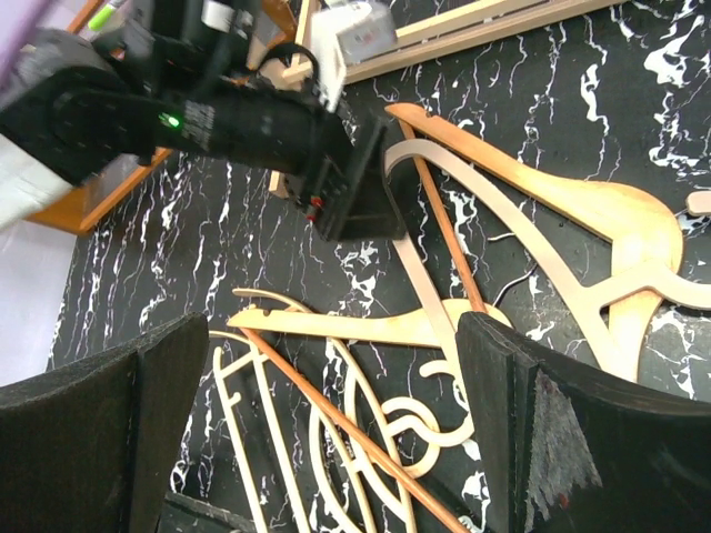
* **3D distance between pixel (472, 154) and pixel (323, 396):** 25.5 cm
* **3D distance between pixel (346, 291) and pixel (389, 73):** 24.6 cm
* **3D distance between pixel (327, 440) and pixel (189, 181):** 42.1 cm
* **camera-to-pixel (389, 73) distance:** 48.1 cm
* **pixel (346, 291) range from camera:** 44.2 cm
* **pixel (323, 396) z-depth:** 39.7 cm
